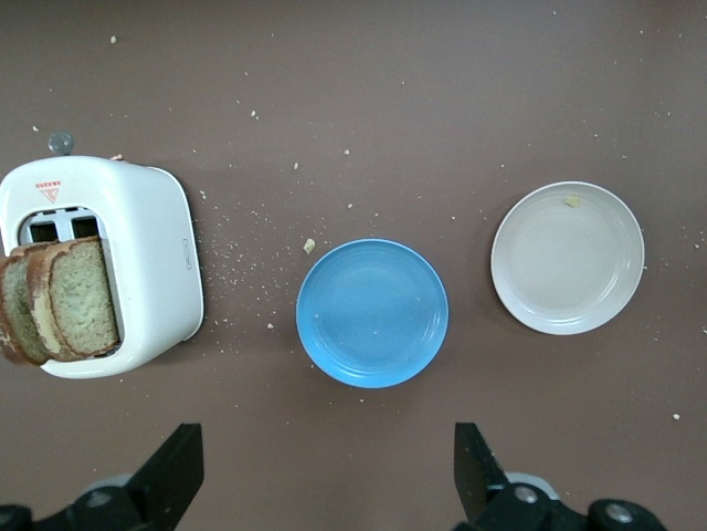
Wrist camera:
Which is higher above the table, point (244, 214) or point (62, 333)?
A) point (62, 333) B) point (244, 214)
A

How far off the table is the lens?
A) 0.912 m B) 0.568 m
B

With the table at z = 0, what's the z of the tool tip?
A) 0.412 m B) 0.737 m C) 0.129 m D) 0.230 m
A

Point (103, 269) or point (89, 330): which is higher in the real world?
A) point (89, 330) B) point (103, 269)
A

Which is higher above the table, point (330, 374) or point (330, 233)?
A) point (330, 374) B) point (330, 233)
A

